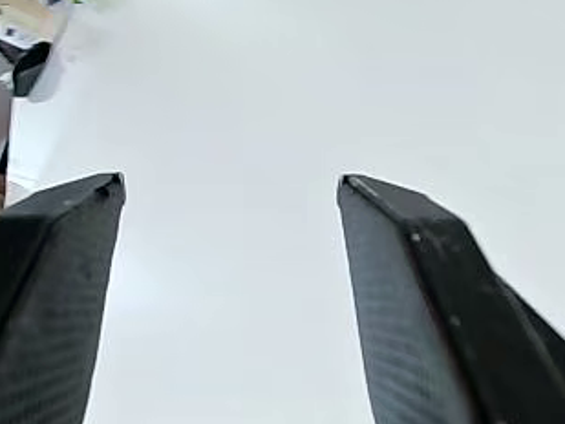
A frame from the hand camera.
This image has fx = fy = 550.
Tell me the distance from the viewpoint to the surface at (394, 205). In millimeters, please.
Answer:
Depth: 79 millimeters.
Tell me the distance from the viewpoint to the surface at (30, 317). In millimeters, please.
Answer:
Depth: 62 millimeters.
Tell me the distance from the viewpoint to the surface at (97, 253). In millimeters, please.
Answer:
Depth: 86 millimeters.
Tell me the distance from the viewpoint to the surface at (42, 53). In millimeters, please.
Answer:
Depth: 842 millimeters.
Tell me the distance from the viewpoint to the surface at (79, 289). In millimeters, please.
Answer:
Depth: 78 millimeters.
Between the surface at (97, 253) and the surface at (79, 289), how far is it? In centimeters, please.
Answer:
My estimate is 0.9 centimeters.
